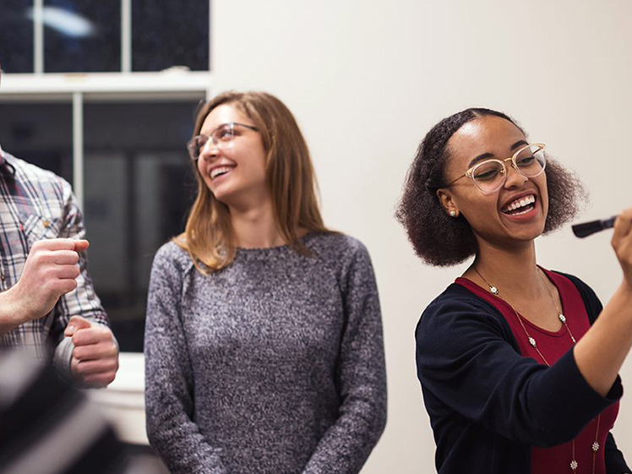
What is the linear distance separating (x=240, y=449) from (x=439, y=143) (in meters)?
0.80

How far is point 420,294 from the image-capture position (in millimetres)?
2492

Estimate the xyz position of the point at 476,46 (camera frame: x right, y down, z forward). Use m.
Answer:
(0.43, -0.51, 2.42)

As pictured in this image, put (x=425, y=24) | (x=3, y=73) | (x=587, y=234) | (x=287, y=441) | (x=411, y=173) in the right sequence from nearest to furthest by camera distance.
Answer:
(x=587, y=234) → (x=411, y=173) → (x=287, y=441) → (x=425, y=24) → (x=3, y=73)

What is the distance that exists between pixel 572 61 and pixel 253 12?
92 centimetres

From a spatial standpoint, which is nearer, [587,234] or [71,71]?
[587,234]

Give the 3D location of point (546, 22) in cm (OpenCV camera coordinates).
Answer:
(61, -57, 237)

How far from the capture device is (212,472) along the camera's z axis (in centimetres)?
183

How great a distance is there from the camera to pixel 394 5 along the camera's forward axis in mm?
2502

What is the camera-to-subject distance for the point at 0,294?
5.40 feet

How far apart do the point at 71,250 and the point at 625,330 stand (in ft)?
3.23

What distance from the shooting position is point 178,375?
1.91 metres

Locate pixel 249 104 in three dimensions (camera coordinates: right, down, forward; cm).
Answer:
(-15, -30, 207)

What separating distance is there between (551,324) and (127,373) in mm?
1874

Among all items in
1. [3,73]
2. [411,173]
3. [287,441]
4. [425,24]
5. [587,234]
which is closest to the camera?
[587,234]

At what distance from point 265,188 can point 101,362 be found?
1.73 feet

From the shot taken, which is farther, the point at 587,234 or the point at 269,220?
the point at 269,220

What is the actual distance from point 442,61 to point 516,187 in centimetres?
111

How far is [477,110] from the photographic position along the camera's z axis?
148cm

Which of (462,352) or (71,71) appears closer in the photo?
(462,352)

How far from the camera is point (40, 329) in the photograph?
1946 mm

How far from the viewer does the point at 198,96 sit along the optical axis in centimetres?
302

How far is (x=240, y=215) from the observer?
6.74 ft
